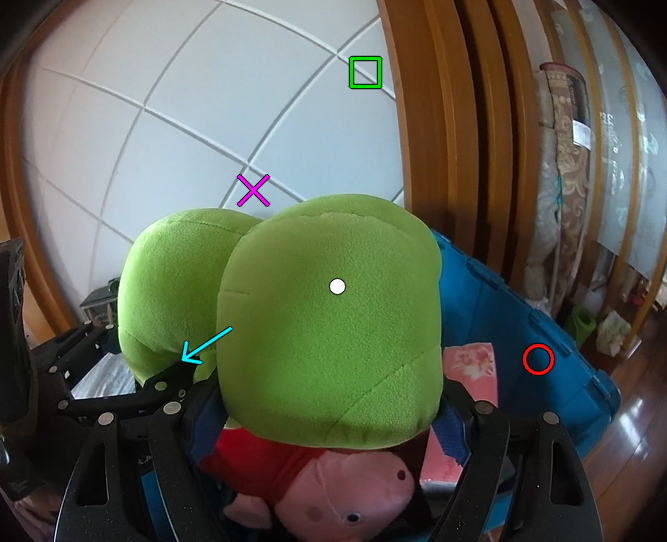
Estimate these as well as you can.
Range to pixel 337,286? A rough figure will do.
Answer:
~8 cm
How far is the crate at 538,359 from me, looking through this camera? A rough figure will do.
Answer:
~19 cm
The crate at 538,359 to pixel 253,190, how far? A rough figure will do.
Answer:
~76 cm
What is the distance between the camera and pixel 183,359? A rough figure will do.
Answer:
~12 cm
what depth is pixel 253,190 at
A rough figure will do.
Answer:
~70 cm
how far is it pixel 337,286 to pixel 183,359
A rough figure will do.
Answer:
~10 cm
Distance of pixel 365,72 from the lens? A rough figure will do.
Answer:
~55 cm
